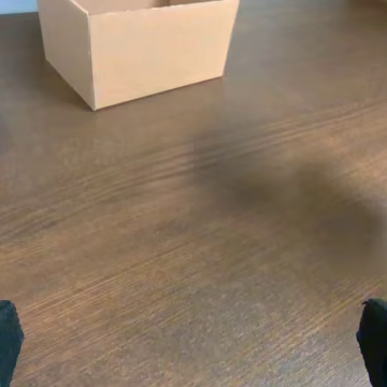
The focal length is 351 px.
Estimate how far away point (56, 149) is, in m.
0.332
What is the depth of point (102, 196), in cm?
30.0
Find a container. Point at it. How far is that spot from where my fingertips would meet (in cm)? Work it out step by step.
Where the fingertips would meet: pixel (190, 318), depth ~ 9.5 cm
Container: pixel (141, 49), depth ~ 36.6 cm
Forward = object depth - fingertip depth = 36.6 - 9.5 = 27.1 cm
Right of the fingertips ~ -5.4 cm
Down from the fingertips ~ -18.6 cm
Straight-line distance = sqrt(forward**2 + right**2 + down**2) = sqrt(27.1**2 + (-5.4)**2 + (-18.6)**2) = 33.3 cm
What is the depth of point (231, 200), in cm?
31.9
